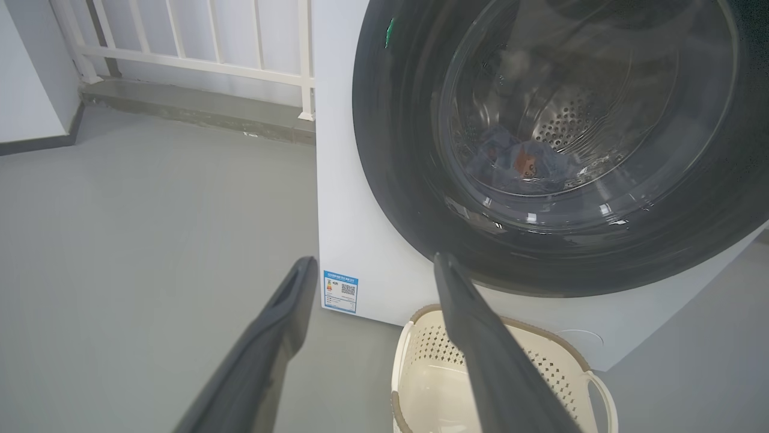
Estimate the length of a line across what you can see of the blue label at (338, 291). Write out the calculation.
Physical size ≈ 6.8 cm
Edge pixels: (322, 290), (357, 293)
Size in the image = sqrt((357 - 322)^2 + (293 - 290)^2) = 35 px
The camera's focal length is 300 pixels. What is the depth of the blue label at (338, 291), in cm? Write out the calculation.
Depth = focal length * physical size / size in the image = 300 * 6.8 / 35 = 58.3 cm
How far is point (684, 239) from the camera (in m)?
0.32
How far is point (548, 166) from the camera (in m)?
0.45
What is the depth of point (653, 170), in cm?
34.6
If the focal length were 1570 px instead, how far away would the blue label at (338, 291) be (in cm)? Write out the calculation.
Depth = focal length * physical size / size in the image = 1570 * 6.8 / 35 = 305.0 cm
